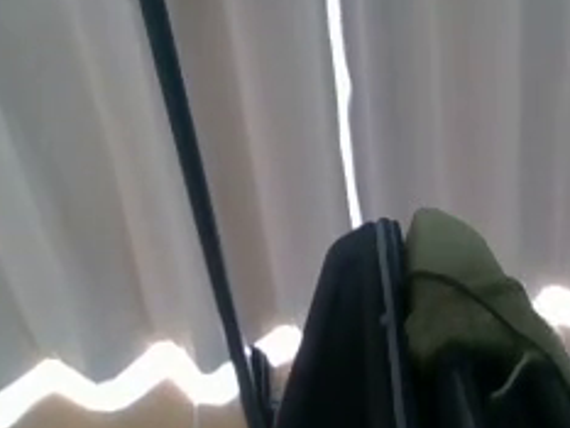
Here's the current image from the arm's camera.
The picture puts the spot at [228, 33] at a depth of 972 millimetres.
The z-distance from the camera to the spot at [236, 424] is 1186 millimetres.
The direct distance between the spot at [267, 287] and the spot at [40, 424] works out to 409 millimetres.
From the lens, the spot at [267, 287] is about 1216 millimetres away.
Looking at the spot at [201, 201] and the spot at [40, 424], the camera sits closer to the spot at [201, 201].
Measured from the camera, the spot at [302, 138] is 1006 millimetres away.
